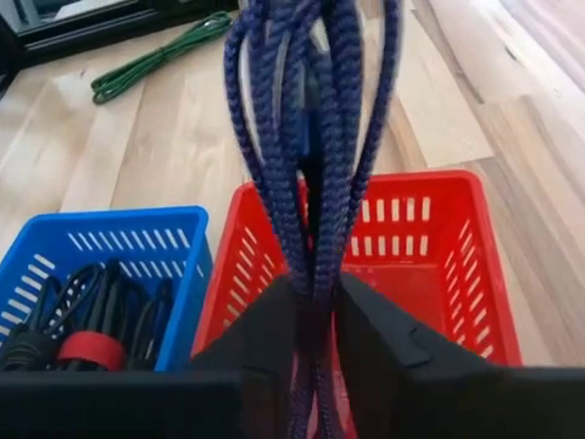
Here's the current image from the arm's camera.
Determine the axial distance between the fingertips and the red basket at (428,245). [m] Digits only. 0.089
If the gripper were to line up with the red basket at (428,245), would it shift left or right? right
